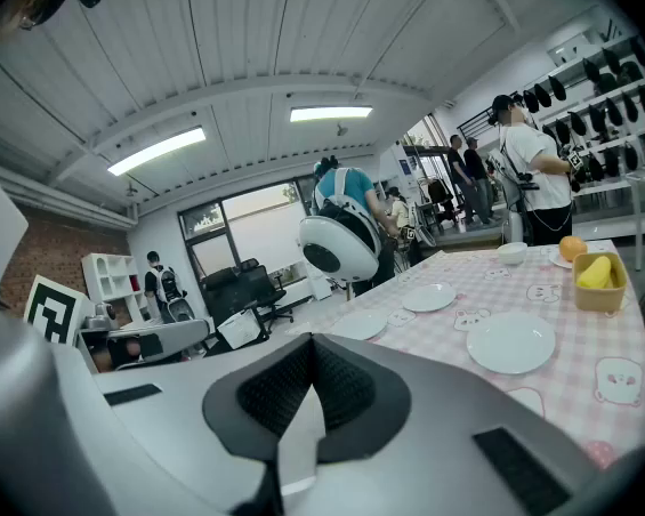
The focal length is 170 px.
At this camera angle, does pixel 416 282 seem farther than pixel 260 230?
No

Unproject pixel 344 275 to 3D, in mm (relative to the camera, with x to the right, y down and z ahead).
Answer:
(95, 78, 750)

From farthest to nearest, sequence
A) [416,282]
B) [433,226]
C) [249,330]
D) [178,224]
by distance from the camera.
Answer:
[433,226], [178,224], [249,330], [416,282]

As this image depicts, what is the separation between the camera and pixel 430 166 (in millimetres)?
4246

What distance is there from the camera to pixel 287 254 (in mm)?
3530

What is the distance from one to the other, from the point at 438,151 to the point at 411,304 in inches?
236.86

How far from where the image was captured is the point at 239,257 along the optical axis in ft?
10.601

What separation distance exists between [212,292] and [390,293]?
184.7cm

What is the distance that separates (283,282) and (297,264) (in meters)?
0.476

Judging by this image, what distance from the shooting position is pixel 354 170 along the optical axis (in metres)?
0.965

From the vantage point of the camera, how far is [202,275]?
3.003m

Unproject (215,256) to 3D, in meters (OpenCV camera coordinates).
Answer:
(-2.158, -0.017, 3.107)

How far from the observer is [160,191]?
2.370 meters

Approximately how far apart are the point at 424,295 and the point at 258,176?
370.4 centimetres

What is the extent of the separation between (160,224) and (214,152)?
186.5 centimetres

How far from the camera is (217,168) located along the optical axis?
262.8cm

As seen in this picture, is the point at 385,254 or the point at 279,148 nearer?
the point at 385,254

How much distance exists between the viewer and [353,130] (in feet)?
9.627

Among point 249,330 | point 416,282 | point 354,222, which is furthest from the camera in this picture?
point 249,330

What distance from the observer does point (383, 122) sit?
110.70 inches

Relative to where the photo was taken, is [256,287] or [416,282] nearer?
[416,282]

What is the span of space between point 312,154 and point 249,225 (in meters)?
2.084

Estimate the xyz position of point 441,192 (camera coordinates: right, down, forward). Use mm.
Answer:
(3337, -1786, 4131)
